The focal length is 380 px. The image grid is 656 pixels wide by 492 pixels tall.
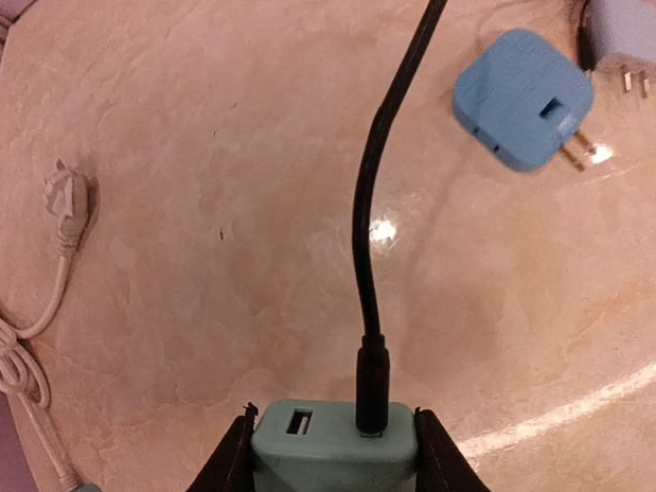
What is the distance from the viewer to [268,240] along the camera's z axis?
7.24 inches

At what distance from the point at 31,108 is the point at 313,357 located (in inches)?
12.97

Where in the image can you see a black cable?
(362, 217)

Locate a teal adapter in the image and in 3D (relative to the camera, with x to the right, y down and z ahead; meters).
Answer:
(329, 445), at (0.000, 0.045, 0.077)

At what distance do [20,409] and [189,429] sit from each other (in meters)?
0.196

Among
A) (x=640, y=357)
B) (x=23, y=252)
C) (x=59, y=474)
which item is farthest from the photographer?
(x=23, y=252)

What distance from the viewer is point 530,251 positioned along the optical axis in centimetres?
15.5

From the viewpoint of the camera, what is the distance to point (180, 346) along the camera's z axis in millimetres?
191

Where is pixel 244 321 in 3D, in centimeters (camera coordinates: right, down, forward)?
(-4.2, 3.8, 18.3)

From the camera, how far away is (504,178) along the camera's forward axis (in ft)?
0.526

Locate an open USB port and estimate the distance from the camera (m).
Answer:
[300, 421], 0.086 m

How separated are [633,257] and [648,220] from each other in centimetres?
2.2

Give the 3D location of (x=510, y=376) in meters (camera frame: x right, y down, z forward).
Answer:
(0.084, 0.060, 0.152)

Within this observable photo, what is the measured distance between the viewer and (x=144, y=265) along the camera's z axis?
0.201 metres

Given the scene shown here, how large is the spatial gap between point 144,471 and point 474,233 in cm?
24.0

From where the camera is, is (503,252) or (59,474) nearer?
(503,252)

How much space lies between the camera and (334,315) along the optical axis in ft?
0.568

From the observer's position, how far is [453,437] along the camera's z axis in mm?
155

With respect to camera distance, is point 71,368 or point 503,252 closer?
point 503,252

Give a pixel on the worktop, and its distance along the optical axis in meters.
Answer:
(200, 150), 0.198 meters

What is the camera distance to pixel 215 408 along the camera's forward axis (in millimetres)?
183
